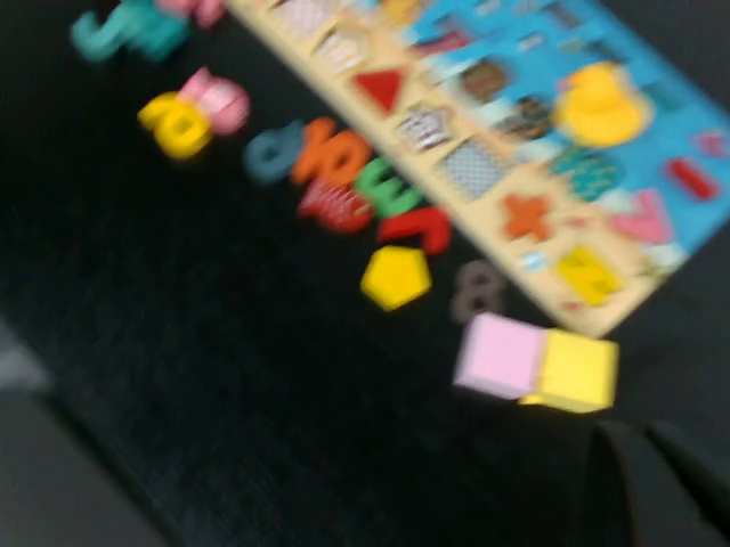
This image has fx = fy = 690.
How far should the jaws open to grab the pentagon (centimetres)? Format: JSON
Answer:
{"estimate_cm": 4.3}
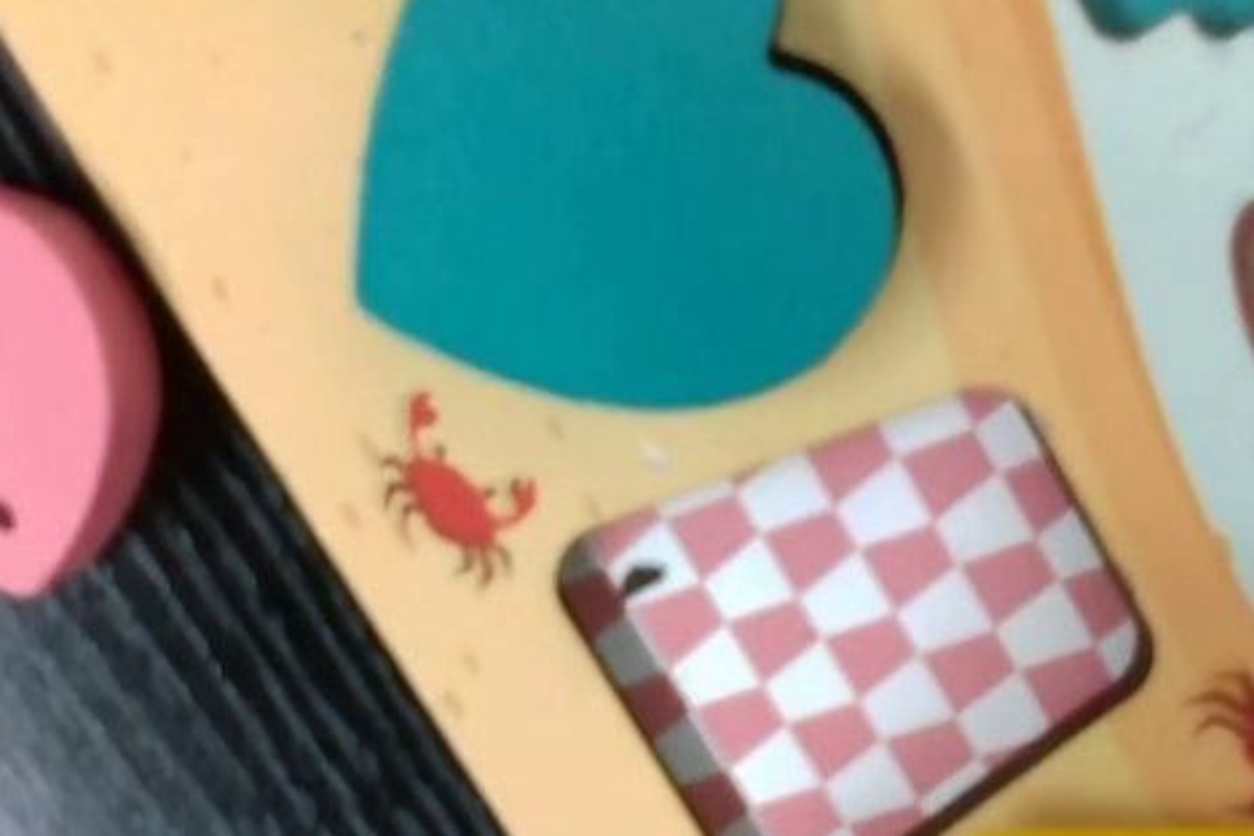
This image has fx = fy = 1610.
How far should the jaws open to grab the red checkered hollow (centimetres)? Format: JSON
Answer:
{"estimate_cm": 3.4}
